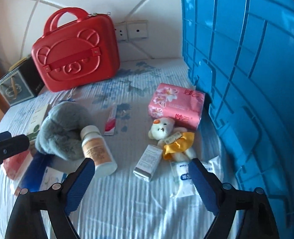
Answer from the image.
### Looking at this photo, what's the depth of the small white carton at (147, 161)? Answer in inches.
7.8 in.

### How far is the yellow dress at (170, 139) from where the picture was taken? Answer in inches.
It's roughly 8.4 in from the lens.

### Which would the camera see as farther away: the spot at pixel (193, 130) or the spot at pixel (62, 124)?
The spot at pixel (193, 130) is deeper.

### the camera and the spot at pixel (104, 133) less than 15 in apart?
yes

### depth check: the spot at pixel (96, 129) vs the spot at pixel (128, 196), which is farther
The spot at pixel (96, 129).

### please estimate depth for the spot at pixel (85, 202)
Answer in inches.
Its depth is about 6.7 in.

